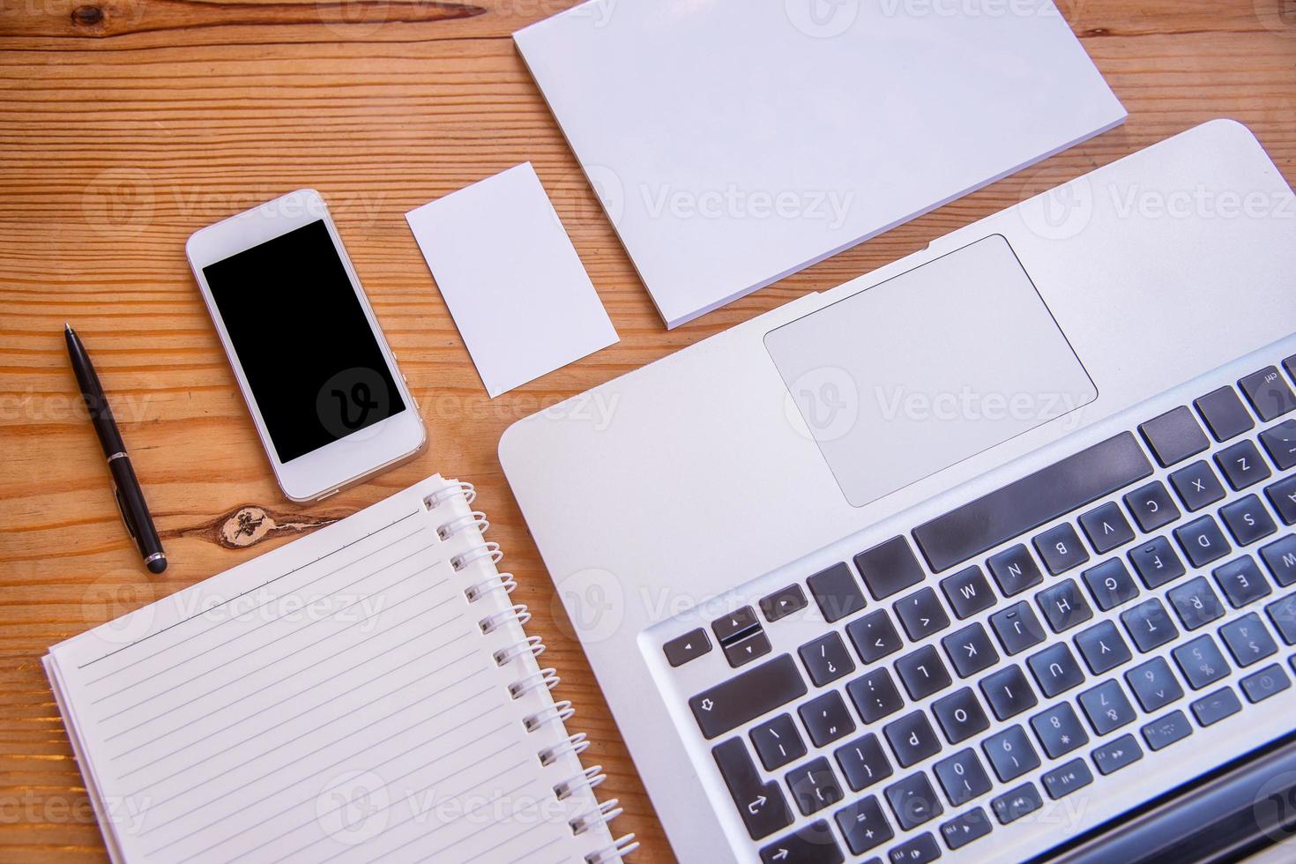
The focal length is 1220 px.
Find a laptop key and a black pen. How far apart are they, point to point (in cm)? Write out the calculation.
Laptop key: pixel (1033, 502), depth ≈ 48.0 cm
Black pen: pixel (115, 458), depth ≈ 50.4 cm
Offset across the image ≈ 37.0 cm
Depth offset = 50.4 − 48.0 = 2.4 cm
Total distance = √(offset across the image² + depth offset²) = √(37.0² + 2.4²) = 37.1 cm
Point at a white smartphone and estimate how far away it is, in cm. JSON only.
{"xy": [305, 347], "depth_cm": 50.4}
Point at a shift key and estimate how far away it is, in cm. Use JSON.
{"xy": [747, 696], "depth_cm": 46.1}
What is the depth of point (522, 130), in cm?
53.8
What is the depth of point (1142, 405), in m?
0.493
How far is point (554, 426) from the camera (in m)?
0.493
